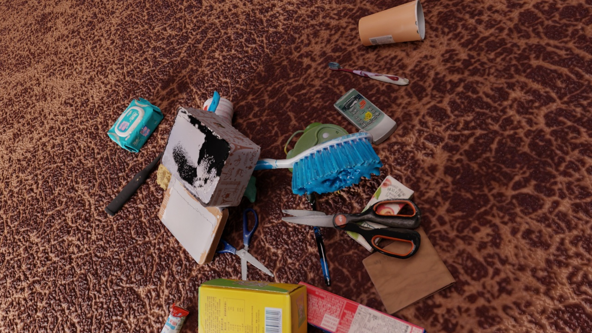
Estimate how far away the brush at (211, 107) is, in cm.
89.9
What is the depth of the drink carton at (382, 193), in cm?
71.4
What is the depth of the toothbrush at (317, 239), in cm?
75.9
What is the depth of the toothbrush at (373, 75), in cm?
87.8
